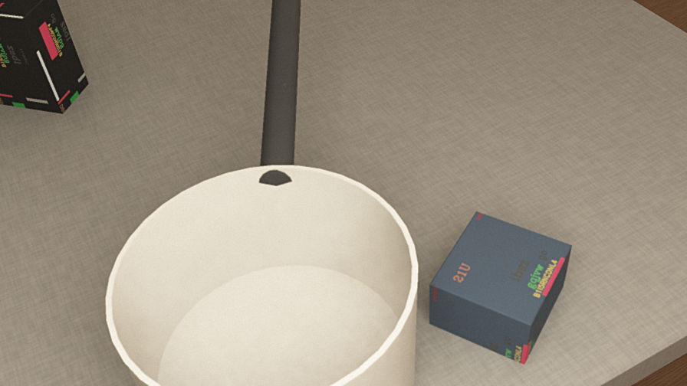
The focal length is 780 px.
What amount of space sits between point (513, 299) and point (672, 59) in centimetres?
34.2

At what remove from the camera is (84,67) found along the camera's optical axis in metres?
0.74

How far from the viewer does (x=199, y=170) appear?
627 millimetres

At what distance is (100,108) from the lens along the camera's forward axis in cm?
69.5

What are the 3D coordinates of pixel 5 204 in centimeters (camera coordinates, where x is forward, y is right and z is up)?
(61.6, -26.8, -0.9)

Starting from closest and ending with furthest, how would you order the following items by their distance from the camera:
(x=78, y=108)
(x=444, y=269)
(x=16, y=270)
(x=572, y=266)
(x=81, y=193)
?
1. (x=444, y=269)
2. (x=572, y=266)
3. (x=16, y=270)
4. (x=81, y=193)
5. (x=78, y=108)

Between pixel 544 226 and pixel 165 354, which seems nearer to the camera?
pixel 165 354

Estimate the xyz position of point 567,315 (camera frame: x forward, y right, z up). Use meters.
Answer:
(0.503, 0.145, -0.079)

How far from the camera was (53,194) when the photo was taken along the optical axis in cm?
62.0

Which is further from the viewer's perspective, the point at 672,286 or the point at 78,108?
the point at 78,108

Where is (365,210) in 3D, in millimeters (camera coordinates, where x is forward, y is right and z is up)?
(474, 13, -11)

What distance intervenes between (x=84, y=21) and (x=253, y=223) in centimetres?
40.7

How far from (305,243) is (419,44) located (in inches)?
11.16

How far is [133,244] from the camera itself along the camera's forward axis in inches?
17.69

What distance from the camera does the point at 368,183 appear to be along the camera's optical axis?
60.2 centimetres

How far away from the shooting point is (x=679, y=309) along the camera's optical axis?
1.639 ft

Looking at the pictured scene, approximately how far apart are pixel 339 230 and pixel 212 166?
168 mm

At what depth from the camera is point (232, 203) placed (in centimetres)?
49.6

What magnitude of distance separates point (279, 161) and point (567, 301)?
0.688 feet

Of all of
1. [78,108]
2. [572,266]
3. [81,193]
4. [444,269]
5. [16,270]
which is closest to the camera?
[444,269]

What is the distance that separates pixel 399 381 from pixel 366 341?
0.241 ft

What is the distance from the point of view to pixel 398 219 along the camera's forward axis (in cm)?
44.4

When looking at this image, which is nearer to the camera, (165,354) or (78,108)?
(165,354)
